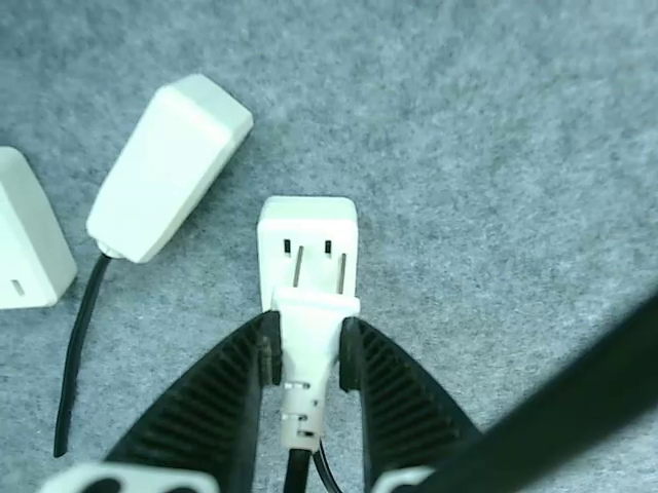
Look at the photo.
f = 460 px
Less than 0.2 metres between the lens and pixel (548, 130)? Yes
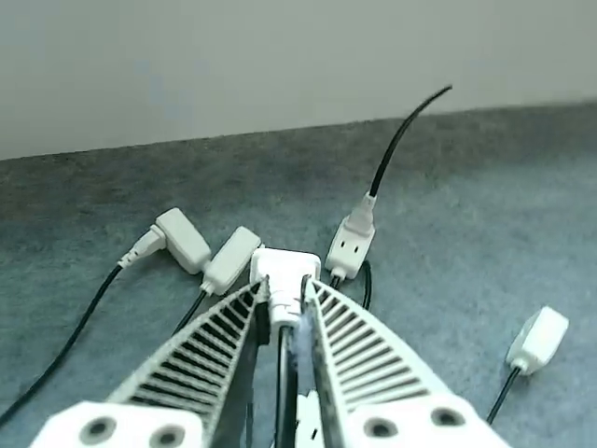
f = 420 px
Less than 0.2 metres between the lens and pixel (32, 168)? No
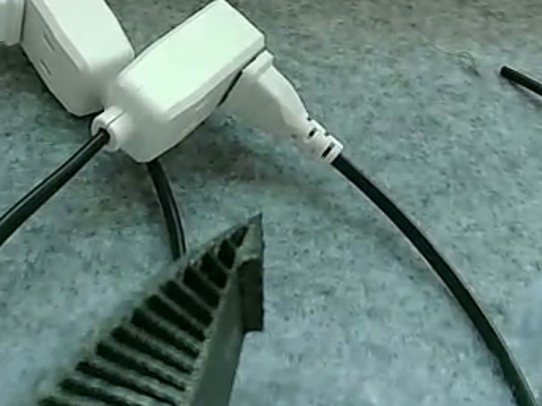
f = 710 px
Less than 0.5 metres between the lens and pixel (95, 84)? Yes
